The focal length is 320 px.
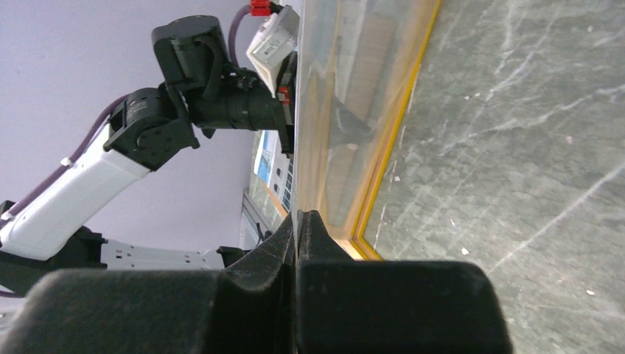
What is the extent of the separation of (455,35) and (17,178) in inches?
32.08

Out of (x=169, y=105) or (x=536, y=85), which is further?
(x=169, y=105)

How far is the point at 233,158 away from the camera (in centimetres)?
83.6

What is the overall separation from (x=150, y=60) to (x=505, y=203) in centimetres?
70.0

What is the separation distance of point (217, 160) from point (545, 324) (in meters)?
0.73

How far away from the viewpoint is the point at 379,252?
1.359 ft

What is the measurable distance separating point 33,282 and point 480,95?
53.5 cm

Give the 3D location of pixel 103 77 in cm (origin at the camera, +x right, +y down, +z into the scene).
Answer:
(-43.3, -19.7, 63.9)

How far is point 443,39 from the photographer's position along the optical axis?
0.32 meters

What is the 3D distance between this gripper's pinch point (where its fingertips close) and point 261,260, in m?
0.07

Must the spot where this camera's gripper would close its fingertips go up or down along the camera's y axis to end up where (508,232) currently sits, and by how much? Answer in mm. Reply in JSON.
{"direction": "down", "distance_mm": 30}

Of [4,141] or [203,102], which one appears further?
[4,141]

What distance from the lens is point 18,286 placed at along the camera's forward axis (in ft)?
1.23

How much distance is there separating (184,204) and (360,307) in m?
0.87

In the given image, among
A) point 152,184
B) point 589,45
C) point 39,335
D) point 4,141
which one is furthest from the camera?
point 152,184

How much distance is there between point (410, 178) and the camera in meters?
0.36

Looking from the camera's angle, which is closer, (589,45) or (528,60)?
(589,45)

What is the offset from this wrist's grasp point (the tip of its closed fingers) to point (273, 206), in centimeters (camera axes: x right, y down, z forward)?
(-9.3, 5.1, 56.5)

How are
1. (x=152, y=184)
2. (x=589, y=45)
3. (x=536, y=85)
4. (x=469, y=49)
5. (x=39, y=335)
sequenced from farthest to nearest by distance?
(x=152, y=184) → (x=469, y=49) → (x=536, y=85) → (x=589, y=45) → (x=39, y=335)

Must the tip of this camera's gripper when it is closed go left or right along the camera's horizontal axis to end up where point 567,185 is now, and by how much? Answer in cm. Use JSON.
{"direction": "right", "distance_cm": 18.8}

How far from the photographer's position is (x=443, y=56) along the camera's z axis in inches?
12.57

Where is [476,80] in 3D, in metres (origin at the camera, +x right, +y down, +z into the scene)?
(0.144, -0.086, 0.290)

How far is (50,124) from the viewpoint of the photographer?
2.049ft

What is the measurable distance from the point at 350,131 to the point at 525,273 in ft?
0.73

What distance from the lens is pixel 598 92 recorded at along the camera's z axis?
21.4 cm

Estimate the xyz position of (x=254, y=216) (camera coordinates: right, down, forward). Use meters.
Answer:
(-0.163, 0.105, 0.822)

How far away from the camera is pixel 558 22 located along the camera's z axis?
0.763ft
